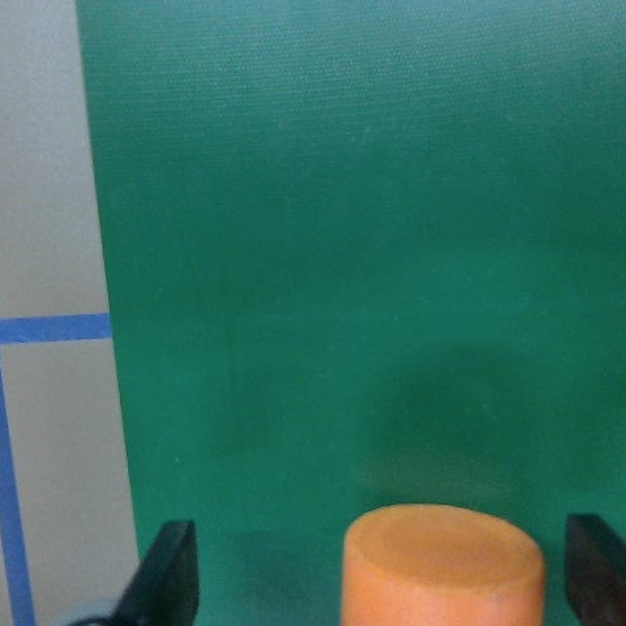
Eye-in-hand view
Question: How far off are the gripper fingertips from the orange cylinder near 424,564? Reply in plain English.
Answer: It measures 1.1 in.

